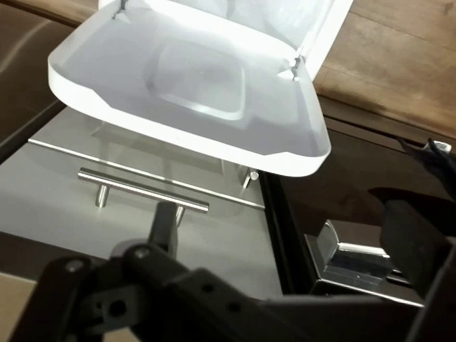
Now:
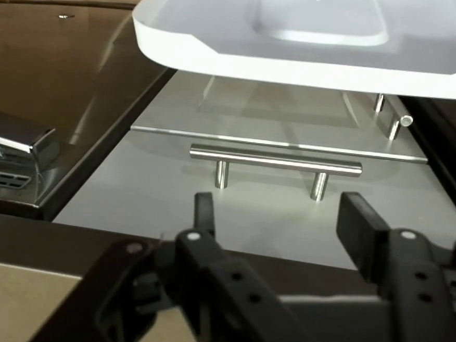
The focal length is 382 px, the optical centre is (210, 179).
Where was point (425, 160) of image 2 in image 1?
[263, 207]
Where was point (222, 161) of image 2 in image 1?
[104, 185]
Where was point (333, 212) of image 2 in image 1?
[187, 238]
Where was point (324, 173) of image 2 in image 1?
[181, 207]
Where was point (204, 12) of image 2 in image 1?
[111, 64]
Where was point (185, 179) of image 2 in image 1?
[70, 195]
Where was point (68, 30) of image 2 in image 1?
out of view
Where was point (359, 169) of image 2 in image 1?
[207, 208]
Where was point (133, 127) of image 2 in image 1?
[30, 140]
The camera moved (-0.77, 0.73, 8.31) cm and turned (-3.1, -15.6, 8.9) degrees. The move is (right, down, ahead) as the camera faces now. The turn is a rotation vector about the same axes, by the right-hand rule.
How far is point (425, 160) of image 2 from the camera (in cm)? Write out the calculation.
Match in image 1: (263, 207)
Lens distortion: small
With the camera's turn undone = (263, 207) rotated by (3.1, 15.6, -8.9) degrees = (378, 170)
Shift in x = 378 - 425 = -47 px
Pixels from centre = 378 - 210 = 168 px
Depth = (focal length * move right - pixels from centre * move ahead) / shift = (382 * (-0.77) - 168 * 8.31) / (-47) = (-294.14 - 1396.08) / (-47) = -1690.22 / (-47) = 36.0 cm
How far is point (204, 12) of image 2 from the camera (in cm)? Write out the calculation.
Match in image 1: (111, 64)
Lens distortion: small
With the camera's turn undone = (111, 64) rotated by (3.1, 15.6, -8.9) degrees = (198, 54)
Shift in y = 54 - 12 = 42 px
Pixels from centre = 54 - 179 = -125 px
Depth = (focal length * move down - pixels from centre * move ahead) / shift = (382 * 0.73 - (-125) * 8.31) / 42 = (278.86 - (-1038.75)) / 42 = 1317.61 / 42 = 31.4 cm
